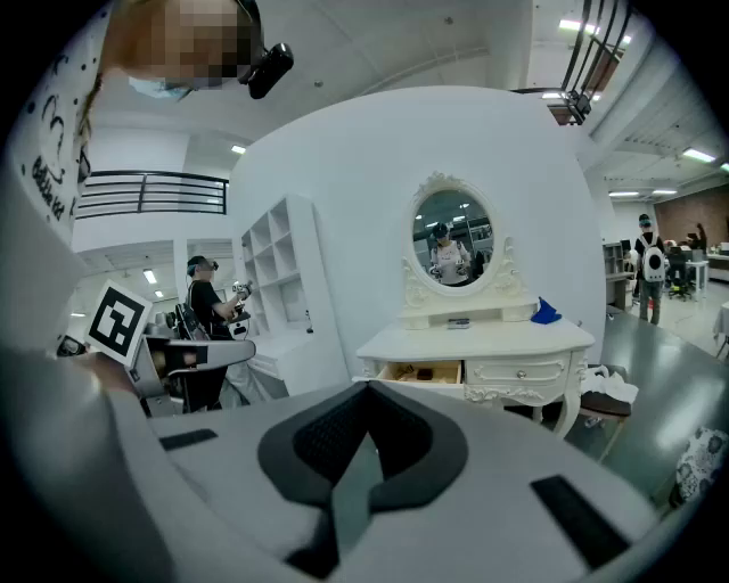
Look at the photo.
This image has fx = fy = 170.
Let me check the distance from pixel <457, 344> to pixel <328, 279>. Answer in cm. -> 109.0 centimeters
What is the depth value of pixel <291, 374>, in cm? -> 103.3 centimeters
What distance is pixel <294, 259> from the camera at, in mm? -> 1465 millimeters
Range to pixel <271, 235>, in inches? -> 53.0 inches
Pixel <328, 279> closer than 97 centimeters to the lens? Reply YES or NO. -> NO
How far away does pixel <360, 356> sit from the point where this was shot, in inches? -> 31.3 inches
